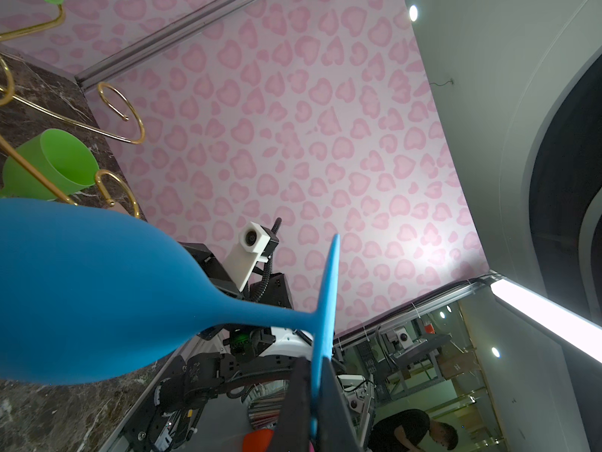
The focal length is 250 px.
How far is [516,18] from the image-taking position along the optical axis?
147.9cm

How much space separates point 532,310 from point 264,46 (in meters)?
0.979

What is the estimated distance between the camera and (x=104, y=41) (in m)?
0.669

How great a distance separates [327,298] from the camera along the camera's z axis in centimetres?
9.1

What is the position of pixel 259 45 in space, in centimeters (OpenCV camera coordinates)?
(-12.0, -49.4, 74.5)

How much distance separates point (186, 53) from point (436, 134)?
0.787 m

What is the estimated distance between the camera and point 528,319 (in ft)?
1.997

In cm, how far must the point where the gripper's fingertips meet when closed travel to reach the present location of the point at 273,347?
41.0

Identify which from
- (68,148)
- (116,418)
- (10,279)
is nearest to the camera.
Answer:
(10,279)

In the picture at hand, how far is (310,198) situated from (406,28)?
544 millimetres

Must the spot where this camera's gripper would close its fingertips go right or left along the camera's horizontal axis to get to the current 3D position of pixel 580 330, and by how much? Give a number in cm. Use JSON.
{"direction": "right", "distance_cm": 59.5}

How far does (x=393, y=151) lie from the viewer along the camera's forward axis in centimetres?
79.7

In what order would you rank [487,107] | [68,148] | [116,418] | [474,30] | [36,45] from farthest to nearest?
[487,107] → [474,30] → [36,45] → [116,418] → [68,148]

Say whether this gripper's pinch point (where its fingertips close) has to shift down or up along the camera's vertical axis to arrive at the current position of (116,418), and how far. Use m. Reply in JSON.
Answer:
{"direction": "down", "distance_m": 0.275}

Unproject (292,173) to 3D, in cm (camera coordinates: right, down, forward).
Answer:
(-2.5, -15.7, 81.3)

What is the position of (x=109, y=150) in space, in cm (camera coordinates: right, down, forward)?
(-52.9, -19.7, 72.5)

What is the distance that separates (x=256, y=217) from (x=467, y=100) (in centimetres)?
222.8

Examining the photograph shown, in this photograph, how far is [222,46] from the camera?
0.746 meters

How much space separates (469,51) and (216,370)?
249.7 cm

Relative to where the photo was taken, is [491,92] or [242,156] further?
[491,92]

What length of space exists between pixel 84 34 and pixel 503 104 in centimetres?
235.8

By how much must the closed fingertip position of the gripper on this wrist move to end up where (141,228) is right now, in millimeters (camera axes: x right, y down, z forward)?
(-78, -50, 30)

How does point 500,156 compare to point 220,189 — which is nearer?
point 220,189

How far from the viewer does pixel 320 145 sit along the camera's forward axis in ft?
2.614

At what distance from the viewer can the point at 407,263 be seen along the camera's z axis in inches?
33.25

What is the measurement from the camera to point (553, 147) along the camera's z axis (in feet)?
5.842

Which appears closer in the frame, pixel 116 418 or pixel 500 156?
pixel 116 418
